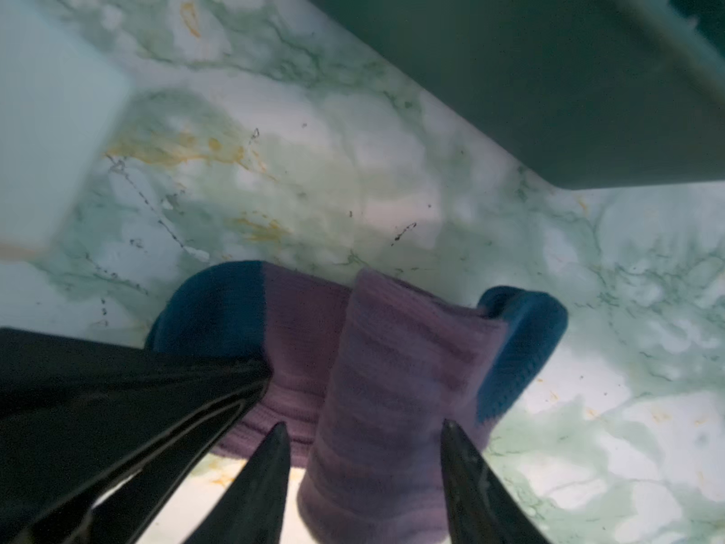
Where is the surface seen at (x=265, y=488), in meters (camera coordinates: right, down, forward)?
(-0.022, 0.046, 0.070)

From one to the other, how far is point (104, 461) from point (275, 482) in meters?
0.038

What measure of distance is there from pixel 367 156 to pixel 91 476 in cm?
12.5

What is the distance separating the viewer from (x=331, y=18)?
0.124m

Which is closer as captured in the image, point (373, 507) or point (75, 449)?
point (75, 449)

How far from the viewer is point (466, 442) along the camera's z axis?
3.31 inches

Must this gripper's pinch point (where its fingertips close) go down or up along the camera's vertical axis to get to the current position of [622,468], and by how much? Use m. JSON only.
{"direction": "down", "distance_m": 0.054}

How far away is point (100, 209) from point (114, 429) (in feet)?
0.292

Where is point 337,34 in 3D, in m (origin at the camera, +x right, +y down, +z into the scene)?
(-0.010, -0.094, 0.125)

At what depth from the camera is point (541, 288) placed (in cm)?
15.1

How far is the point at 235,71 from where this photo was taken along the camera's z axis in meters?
0.122

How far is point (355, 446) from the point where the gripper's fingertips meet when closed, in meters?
0.006

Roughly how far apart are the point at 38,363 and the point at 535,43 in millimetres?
143

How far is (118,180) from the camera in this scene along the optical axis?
0.397ft

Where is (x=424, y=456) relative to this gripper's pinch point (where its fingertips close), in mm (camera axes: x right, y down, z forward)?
(21, 8, 5)

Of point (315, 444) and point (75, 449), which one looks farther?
point (315, 444)

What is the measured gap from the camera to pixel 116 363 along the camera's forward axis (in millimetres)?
85

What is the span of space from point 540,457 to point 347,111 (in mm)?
188

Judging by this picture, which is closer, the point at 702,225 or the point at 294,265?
the point at 294,265

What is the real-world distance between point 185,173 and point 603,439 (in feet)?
0.790

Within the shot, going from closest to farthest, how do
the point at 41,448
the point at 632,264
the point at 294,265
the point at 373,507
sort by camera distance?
the point at 41,448, the point at 373,507, the point at 294,265, the point at 632,264

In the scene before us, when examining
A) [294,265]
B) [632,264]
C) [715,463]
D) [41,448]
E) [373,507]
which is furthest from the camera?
[715,463]

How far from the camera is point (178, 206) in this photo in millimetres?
125

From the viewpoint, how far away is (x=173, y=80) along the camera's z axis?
4.70 inches

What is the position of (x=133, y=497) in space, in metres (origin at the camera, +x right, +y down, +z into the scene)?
(-0.072, 0.066, 0.096)

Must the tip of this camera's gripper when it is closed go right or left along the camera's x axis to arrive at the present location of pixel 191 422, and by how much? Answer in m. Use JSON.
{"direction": "left", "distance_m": 0.051}

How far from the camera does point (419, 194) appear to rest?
5.41 inches
